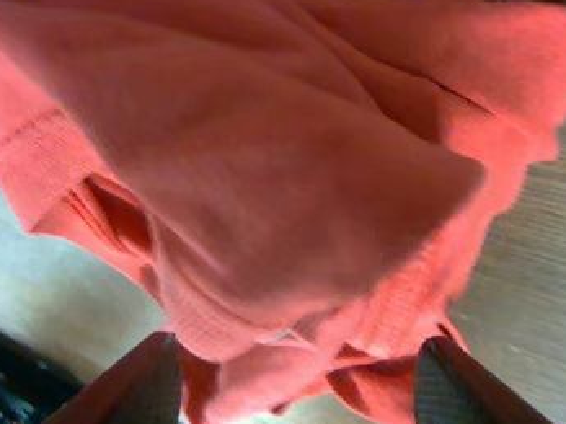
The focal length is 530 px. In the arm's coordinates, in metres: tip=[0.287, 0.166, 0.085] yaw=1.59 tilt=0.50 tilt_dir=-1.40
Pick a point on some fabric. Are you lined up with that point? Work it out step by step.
Fabric: pixel (248, 108)
Spot straight below the gripper: (440, 149)
Error right in the image: about -0.019 m
Error up in the image: about 0.038 m
Image right, in the arm's axes = (cos(yaw), sin(yaw)) = (cos(1.59), sin(1.59)) = (-0.019, 1.000)
Image up, in the arm's axes = (-sin(yaw), cos(yaw)) = (-1.000, -0.019)
Move = error right * image right + error up * image up = -0.019 * (-0.019, 1.000) + 0.038 * (-1.000, -0.019) = (-0.038, -0.020) m
Target = tip + move = (0.287, 0.166) + (-0.038, -0.020) = (0.249, 0.146) m
Length of the move = sqrt((-0.038)^2 + (-0.020)^2) = 0.043 m
Lined up (within 0.02 m)? 0.043 >= 0.02, so no
